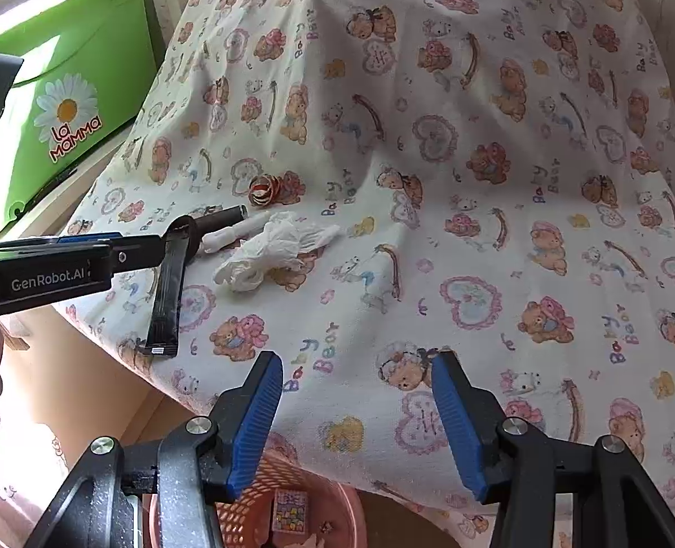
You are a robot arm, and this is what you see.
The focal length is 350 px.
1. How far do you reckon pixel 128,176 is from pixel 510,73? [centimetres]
37.2 cm.
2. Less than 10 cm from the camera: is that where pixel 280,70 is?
No.
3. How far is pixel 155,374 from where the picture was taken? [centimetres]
17.2 cm.
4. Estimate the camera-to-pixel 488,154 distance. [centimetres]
21.7 cm.
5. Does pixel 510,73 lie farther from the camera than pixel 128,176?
No.
